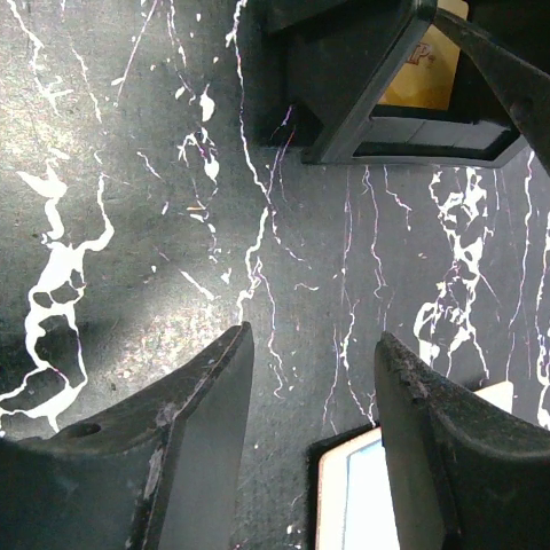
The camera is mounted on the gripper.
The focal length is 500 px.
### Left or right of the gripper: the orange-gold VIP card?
right

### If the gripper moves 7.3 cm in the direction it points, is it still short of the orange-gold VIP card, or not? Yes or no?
yes

